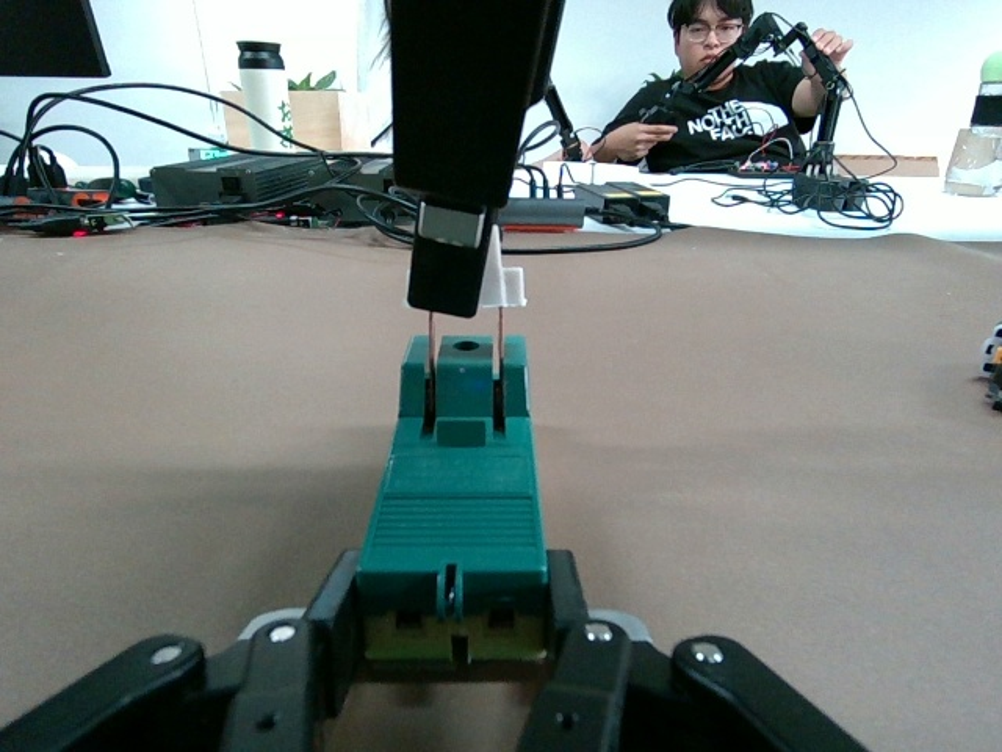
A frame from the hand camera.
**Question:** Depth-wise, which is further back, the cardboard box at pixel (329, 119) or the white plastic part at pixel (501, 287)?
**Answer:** cardboard box

